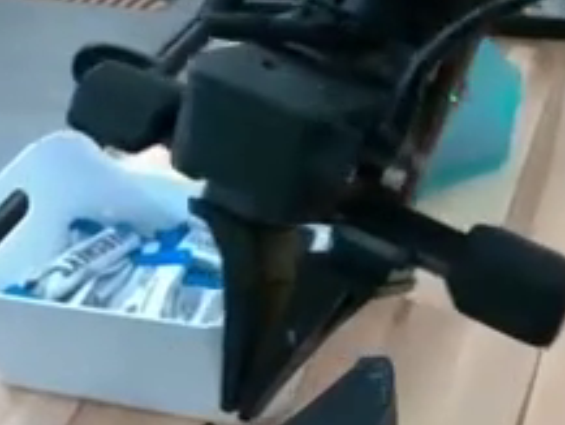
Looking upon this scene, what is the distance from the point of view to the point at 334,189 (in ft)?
0.761

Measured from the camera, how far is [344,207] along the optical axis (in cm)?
28.1

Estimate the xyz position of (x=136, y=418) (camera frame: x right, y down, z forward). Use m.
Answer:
(-0.074, 0.107, 0.453)

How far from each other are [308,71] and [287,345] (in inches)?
3.94

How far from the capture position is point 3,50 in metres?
2.869

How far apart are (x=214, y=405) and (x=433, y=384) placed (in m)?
0.111

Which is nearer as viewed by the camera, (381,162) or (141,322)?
(381,162)

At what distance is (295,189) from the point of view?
0.234 metres

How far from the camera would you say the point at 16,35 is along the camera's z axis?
2.947 metres

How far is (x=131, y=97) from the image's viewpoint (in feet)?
1.003

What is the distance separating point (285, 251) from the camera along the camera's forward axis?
29.8 centimetres

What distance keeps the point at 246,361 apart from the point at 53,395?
0.207 m

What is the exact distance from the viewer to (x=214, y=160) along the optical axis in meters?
0.243

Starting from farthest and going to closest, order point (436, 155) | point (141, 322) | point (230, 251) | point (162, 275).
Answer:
1. point (436, 155)
2. point (162, 275)
3. point (141, 322)
4. point (230, 251)

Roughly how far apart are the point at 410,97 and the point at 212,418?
24.2 cm

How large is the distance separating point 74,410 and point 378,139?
29.2cm

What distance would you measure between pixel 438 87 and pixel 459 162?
0.931ft

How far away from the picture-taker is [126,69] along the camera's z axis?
1.027ft

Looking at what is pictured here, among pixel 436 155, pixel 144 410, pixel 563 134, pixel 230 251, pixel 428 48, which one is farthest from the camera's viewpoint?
pixel 563 134

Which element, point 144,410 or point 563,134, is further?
point 563,134

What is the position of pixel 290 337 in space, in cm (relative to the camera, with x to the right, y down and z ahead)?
(0.4, 4.4, 29.8)

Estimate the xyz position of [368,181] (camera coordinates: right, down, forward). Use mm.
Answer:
(28, -10, 273)

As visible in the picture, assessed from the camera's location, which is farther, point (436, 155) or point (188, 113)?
point (436, 155)
